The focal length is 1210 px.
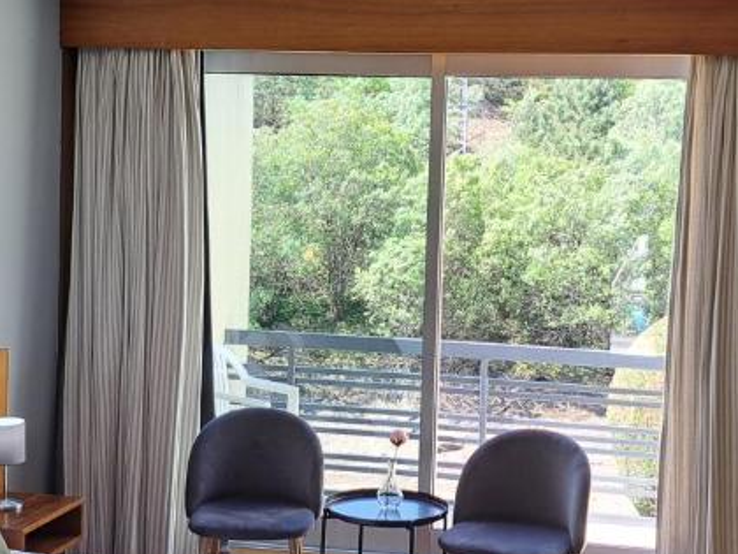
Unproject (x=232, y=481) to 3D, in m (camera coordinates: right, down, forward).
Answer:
(-0.55, 0.82, 4.93)

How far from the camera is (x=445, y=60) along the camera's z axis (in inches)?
196

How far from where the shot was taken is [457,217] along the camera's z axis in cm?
509

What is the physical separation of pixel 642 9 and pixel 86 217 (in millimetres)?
2447

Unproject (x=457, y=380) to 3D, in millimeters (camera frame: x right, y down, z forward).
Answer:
(385, 446, 5233)

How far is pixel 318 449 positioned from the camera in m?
4.87

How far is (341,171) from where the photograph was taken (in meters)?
5.20

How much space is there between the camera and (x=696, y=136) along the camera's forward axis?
463cm

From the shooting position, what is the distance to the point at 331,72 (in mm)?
5131

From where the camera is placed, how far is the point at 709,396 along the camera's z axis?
15.3ft

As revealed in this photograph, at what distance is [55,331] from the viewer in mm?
5258

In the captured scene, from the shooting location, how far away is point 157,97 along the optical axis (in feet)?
16.7

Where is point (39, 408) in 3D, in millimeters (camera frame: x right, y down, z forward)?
(-1393, 555, 5155)

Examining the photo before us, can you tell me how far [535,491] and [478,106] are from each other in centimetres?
159

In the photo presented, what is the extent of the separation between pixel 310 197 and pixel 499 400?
1.20m

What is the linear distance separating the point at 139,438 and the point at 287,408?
0.65 meters

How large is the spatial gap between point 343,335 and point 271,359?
35cm

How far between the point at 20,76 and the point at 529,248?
7.15 feet
